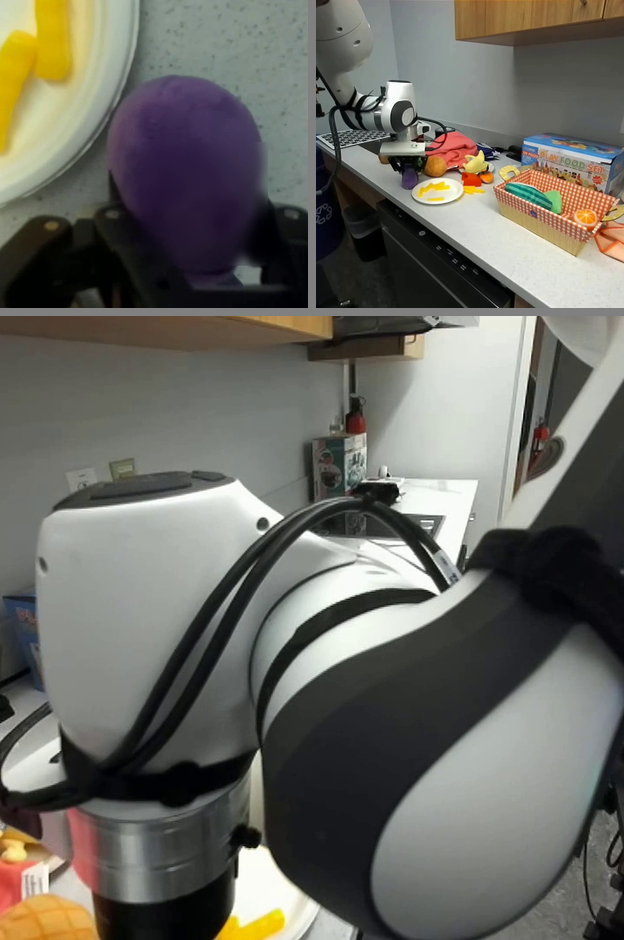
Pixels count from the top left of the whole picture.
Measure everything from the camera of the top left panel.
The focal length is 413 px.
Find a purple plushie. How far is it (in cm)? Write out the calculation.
Position in the image: (185, 142)
Opposite edges: (114, 185), (264, 177)
Span in the image = sqrt((264 - 114)^2 + (185 - 177)^2) = 150 px
Actual span: about 5.3 cm
Distance from the camera = focal length * actual span / span in the image = 413 * 5.3 / 150 = 14.6 cm
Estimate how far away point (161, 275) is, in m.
0.092
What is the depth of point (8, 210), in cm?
20.4
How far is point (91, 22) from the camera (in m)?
0.150
